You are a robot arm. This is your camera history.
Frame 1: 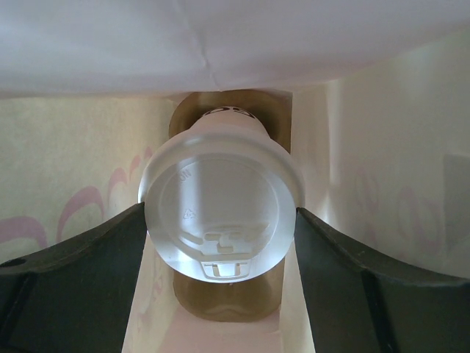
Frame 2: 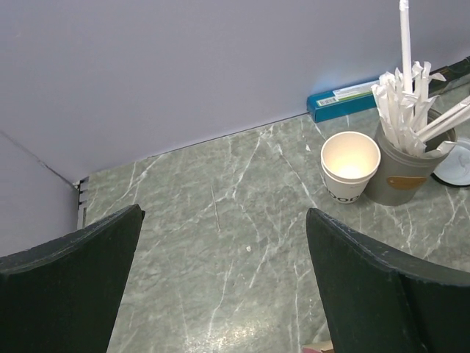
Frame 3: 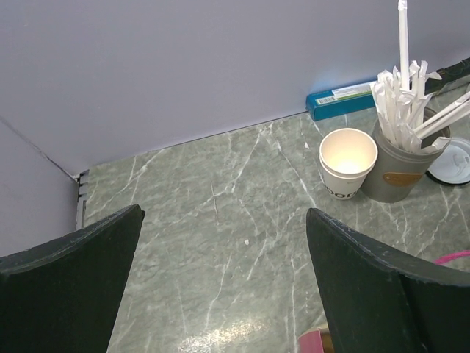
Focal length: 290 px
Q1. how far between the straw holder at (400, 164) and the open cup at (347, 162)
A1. approx. 7.8 centimeters

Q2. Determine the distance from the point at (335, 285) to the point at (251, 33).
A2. approx. 49.8 centimeters

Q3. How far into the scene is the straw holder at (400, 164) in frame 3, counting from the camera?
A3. approx. 44.3 centimeters

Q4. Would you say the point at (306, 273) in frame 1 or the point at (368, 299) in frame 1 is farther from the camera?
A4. the point at (306, 273) in frame 1

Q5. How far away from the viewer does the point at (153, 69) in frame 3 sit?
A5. approx. 51.8 centimeters

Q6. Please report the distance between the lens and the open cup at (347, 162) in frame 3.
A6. approx. 46.2 centimeters

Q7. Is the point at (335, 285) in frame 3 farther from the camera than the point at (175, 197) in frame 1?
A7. no

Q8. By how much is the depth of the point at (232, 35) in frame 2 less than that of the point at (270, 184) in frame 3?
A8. 11.2 centimeters

